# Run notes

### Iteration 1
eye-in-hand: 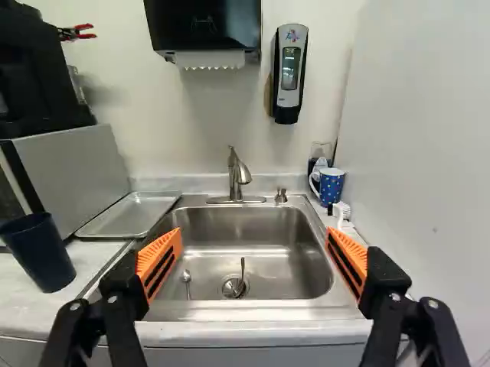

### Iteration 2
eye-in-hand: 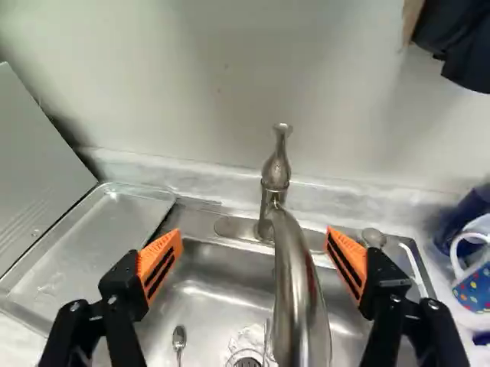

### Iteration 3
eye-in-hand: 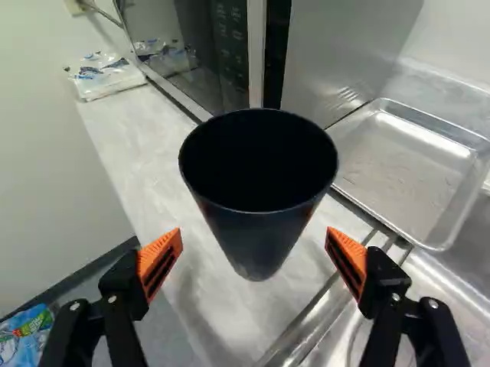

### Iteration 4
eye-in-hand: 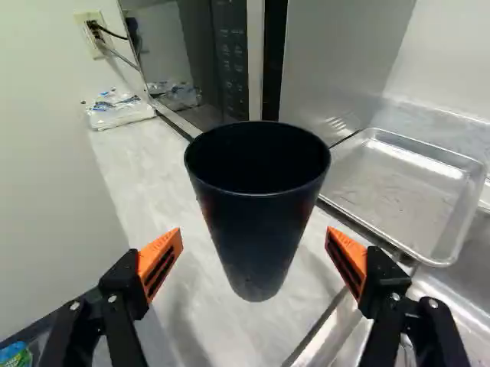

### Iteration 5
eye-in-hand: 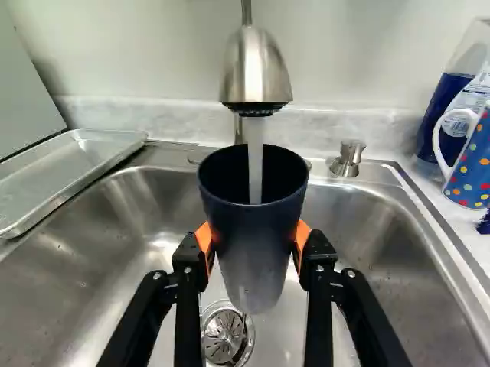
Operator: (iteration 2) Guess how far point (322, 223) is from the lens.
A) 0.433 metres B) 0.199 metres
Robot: A
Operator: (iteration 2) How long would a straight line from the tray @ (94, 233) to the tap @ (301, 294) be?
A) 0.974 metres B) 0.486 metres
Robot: B
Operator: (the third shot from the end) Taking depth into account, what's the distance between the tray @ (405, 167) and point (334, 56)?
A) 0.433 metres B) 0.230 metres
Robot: B
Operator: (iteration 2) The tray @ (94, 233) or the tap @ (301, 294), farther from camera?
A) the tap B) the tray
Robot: B
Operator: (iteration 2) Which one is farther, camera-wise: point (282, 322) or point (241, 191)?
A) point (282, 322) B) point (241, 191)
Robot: B
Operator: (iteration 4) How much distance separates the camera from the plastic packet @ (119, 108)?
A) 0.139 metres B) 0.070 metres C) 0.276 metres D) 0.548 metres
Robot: D
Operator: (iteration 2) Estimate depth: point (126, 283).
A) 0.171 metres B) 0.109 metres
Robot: B
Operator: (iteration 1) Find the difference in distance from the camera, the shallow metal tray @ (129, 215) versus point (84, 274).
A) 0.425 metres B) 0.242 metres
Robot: B
